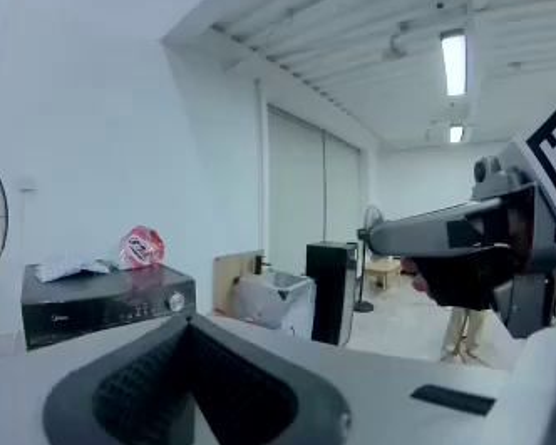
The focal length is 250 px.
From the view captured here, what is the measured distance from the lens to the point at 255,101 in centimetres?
245.2

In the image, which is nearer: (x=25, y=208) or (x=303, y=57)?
(x=25, y=208)

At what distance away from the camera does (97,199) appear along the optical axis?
47.47 inches

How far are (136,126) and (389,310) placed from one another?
3841 millimetres

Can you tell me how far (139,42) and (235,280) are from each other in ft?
6.826

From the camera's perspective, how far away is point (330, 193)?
4362 mm

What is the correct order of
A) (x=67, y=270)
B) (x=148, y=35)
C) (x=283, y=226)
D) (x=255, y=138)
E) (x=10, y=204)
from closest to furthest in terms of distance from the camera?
(x=67, y=270) → (x=10, y=204) → (x=148, y=35) → (x=255, y=138) → (x=283, y=226)

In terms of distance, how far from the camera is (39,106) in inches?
33.64

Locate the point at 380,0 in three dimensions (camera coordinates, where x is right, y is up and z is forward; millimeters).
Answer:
(916, 1593, 1575)

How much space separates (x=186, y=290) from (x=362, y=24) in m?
2.432

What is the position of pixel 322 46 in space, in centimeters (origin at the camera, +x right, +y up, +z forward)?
(54.3, 169.2, 225.4)

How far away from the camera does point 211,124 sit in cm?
195.3

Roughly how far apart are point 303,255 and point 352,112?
2544 millimetres

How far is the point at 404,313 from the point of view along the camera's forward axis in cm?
351.3

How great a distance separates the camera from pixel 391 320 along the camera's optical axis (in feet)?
10.891

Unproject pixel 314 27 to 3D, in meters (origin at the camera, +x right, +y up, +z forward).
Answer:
(0.432, 1.670, 1.946)

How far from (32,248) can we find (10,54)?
1128 millimetres

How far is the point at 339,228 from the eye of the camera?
4.688m

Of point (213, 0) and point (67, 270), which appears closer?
point (67, 270)

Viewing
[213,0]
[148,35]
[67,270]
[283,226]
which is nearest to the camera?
[67,270]

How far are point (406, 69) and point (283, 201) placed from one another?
2078mm

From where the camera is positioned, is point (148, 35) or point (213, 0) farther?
point (148, 35)

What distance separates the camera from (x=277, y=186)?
3.008 metres
